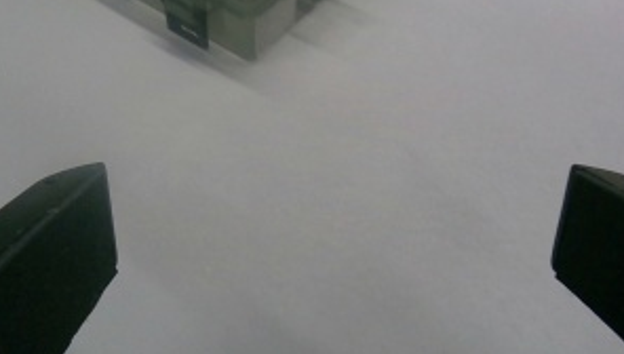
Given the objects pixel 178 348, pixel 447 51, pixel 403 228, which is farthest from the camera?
pixel 447 51

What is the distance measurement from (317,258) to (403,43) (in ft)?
0.457

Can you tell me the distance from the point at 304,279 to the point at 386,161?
70 millimetres

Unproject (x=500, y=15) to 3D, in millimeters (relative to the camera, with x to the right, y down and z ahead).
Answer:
(114, -98, 280)

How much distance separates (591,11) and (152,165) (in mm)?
276

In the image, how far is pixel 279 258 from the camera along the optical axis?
0.191 metres

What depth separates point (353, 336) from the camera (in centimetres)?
17.8

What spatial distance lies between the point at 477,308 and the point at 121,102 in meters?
0.190

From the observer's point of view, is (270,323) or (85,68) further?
(85,68)

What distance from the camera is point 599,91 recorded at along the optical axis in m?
0.252

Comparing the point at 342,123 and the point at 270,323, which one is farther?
the point at 342,123

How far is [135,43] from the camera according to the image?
0.249 m

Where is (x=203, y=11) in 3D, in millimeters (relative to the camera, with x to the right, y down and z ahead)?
(-55, -83, 225)

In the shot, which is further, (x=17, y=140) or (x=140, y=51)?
(x=140, y=51)

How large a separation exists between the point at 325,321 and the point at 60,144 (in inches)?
5.84

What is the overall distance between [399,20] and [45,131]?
20.4 cm

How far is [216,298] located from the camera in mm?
181

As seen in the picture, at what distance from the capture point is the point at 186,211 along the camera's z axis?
199 mm

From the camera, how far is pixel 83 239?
0.252ft

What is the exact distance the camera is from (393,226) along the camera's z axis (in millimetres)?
203

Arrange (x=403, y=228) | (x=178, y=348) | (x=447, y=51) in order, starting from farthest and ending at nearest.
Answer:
(x=447, y=51)
(x=403, y=228)
(x=178, y=348)

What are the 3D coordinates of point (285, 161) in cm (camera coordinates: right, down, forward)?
(-1.3, -0.8, 21.6)

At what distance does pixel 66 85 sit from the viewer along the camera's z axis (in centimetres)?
23.1
